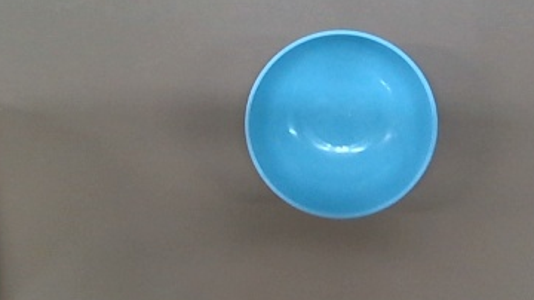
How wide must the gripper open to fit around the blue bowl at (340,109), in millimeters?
around 135 mm

